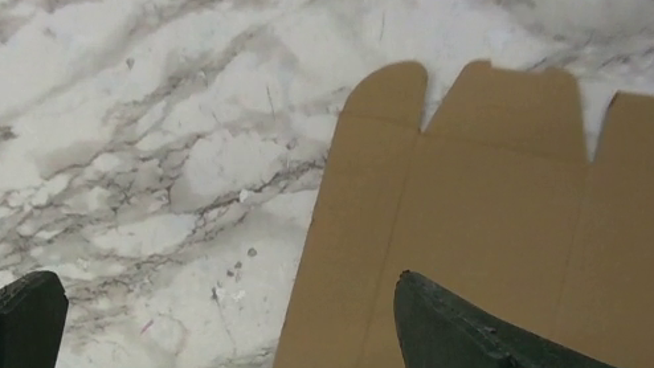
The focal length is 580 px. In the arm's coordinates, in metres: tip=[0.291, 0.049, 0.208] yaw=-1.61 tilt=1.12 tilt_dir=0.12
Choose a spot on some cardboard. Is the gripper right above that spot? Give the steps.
Cardboard: pixel (630, 257)
Where the gripper would land: (347, 314)
Error right in the picture ~ 0.148 m
Error up in the picture ~ 0.026 m
Picture right, in the arm's axes = (cos(yaw), sin(yaw)) = (cos(-1.61), sin(-1.61)) = (-0.039, -0.999)
Picture up, in the arm's axes = (-sin(yaw), cos(yaw)) = (0.999, -0.039)
Move = error right * picture right + error up * picture up = 0.148 * (-0.039, -0.999) + 0.026 * (0.999, -0.039) = (0.020, -0.149) m
Goal = tip + move = (0.291, 0.049) + (0.020, -0.149) = (0.311, -0.100) m
Distance to move = sqrt(0.020**2 + (-0.149)**2) = 0.150 m
Lined up (within 0.02 m)? 0.150 >= 0.02, so no
